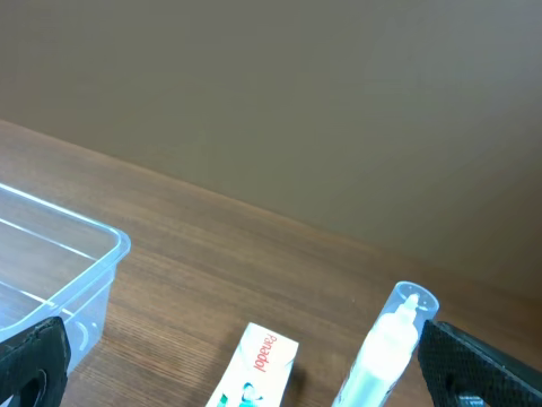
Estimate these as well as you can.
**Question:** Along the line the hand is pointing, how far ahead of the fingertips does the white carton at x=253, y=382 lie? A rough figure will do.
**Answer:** 13 centimetres

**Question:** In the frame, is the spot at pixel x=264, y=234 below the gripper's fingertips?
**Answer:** No

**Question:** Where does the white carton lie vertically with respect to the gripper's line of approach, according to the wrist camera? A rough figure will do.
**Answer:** Down: 17 centimetres

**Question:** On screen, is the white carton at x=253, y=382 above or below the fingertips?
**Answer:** Below

